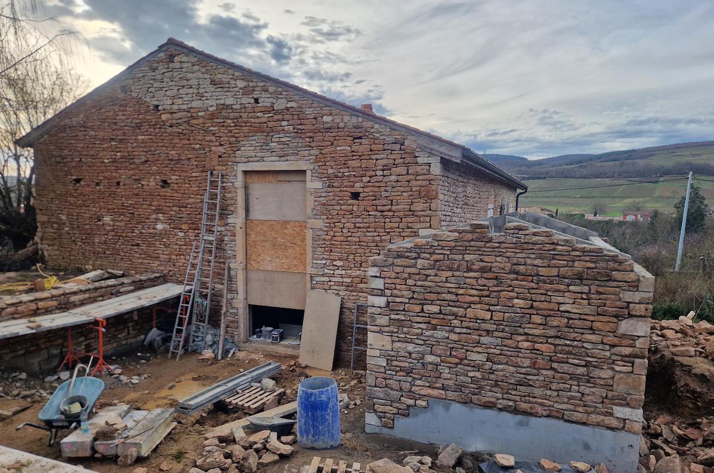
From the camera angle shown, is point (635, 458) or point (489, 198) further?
point (489, 198)

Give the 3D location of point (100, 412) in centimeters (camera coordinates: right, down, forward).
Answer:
(-373, 255, 556)

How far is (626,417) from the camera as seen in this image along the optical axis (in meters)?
4.66

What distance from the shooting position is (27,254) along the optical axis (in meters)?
11.7

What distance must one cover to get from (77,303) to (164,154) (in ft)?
13.2

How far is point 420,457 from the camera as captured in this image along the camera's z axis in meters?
4.95

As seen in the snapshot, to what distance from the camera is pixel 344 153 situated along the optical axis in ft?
26.9

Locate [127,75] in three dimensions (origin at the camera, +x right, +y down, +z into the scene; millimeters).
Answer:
(-5939, -4179, 9906)

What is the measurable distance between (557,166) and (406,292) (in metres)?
46.9

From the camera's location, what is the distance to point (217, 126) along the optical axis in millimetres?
9242

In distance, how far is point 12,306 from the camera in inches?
277

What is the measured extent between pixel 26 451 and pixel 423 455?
17.5ft

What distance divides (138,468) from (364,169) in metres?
6.14

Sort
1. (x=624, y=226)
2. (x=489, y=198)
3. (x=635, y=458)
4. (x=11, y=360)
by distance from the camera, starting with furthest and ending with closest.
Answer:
(x=624, y=226) > (x=489, y=198) > (x=11, y=360) > (x=635, y=458)

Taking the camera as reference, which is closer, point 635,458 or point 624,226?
point 635,458

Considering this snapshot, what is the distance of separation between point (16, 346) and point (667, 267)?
20305mm

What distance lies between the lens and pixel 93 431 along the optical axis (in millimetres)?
4996

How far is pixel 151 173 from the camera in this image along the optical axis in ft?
32.7

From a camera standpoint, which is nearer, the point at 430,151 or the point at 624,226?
the point at 430,151

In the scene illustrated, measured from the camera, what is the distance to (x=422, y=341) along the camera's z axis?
5469mm

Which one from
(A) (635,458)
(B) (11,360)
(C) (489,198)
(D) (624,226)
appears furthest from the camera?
(D) (624,226)

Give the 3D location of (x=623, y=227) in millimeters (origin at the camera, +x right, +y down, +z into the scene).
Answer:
(18317, -597, 26297)

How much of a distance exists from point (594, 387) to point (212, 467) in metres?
4.78
